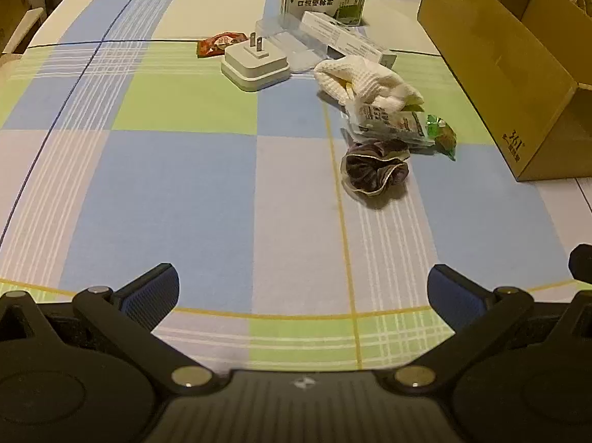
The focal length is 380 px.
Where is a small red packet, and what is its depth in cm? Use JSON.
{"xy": [210, 47], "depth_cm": 44.7}
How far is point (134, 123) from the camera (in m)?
0.36
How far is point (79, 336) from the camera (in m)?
0.08
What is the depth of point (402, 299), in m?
0.27
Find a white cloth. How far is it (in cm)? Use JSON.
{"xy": [349, 77], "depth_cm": 38.2}
